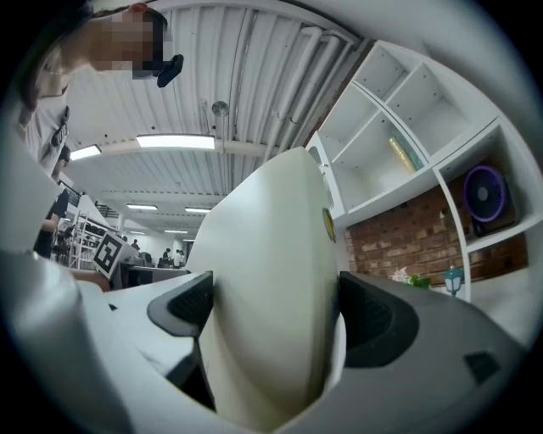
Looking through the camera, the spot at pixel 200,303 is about 7.9 centimetres away.
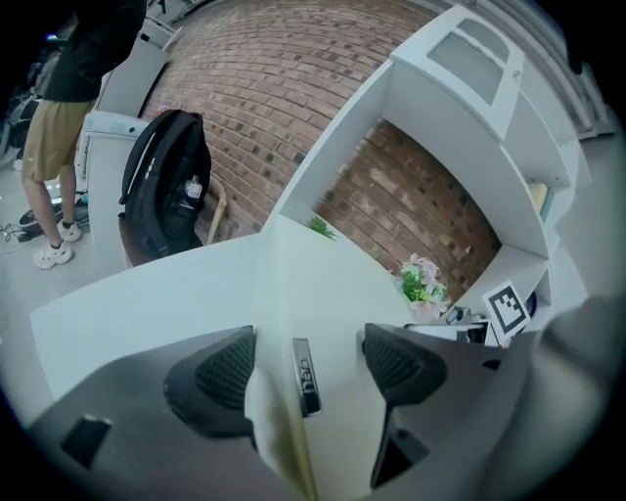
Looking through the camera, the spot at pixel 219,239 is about 75.0 centimetres away.
